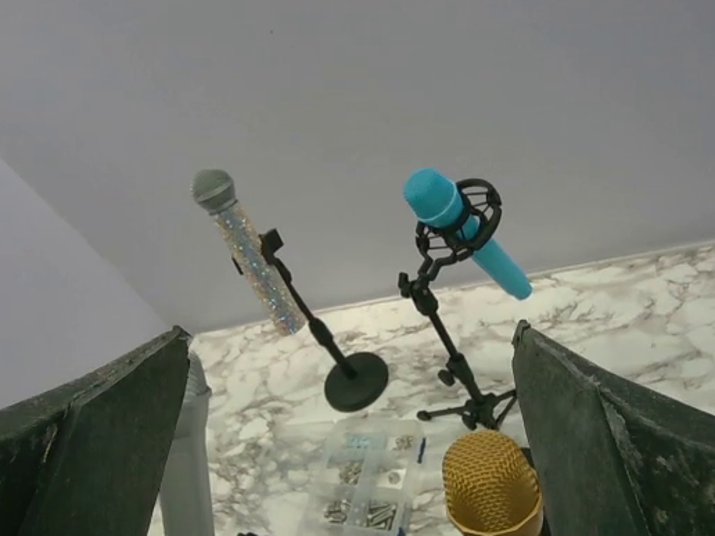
Please report the distance between the lens and pixel (x=58, y=330).
=> 0.978 meters.
Tell me: pixel (x=582, y=100) or pixel (x=336, y=290), which is nearer the camera?
=> Pixel (x=582, y=100).
From where the camera is, is pixel (x=101, y=299) the more distant one compared to pixel (x=543, y=68)?
=> Yes.
How far is pixel (x=336, y=290) from pixel (x=543, y=68)?
=> 0.539 meters.
Relative to pixel (x=513, y=442), how far back does pixel (x=214, y=166) sit?
=> 0.622 meters.
Tell me how far it is between pixel (x=214, y=166) and pixel (x=513, y=442).
=> 0.737 meters.
